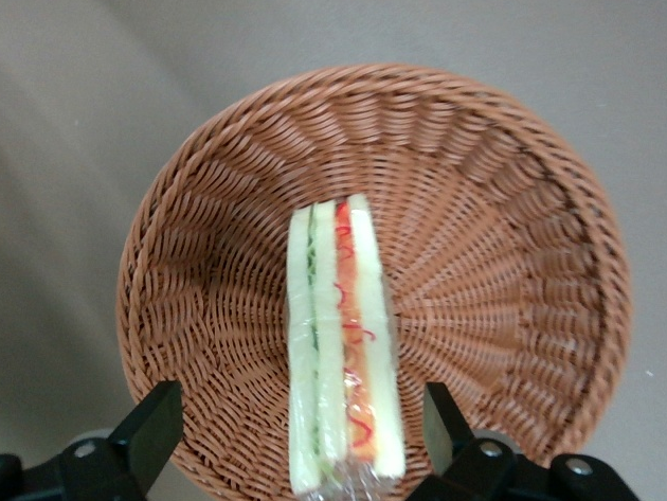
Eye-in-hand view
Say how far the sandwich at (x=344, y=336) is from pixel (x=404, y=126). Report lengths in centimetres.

around 12.5 centimetres

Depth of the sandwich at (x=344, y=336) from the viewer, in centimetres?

around 19.4 centimetres

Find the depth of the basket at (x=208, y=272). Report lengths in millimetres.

around 272 millimetres

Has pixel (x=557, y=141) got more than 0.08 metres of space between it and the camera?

yes

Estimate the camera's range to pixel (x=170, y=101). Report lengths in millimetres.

around 264 millimetres

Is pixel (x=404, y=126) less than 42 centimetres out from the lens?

yes

